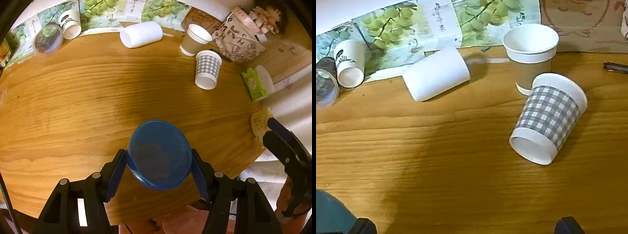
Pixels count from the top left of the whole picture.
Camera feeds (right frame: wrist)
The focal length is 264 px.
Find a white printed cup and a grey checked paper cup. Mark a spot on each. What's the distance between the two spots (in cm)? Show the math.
White printed cup: pixel (350, 62), depth ≈ 43.9 cm
Grey checked paper cup: pixel (550, 120), depth ≈ 25.6 cm
Gap across the image ≈ 33.0 cm
Depth gap = 43.9 − 25.6 = 18.3 cm
Total distance = √(gap across the image² + depth gap²) = √(33.0² + 18.3²) = 37.7 cm
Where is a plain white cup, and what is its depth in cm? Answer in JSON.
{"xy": [437, 80], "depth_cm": 36.6}
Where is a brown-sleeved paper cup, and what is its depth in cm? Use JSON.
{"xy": [529, 54], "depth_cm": 29.0}
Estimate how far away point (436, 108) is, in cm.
38.5
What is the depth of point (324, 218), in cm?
17.9
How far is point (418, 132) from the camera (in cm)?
36.6
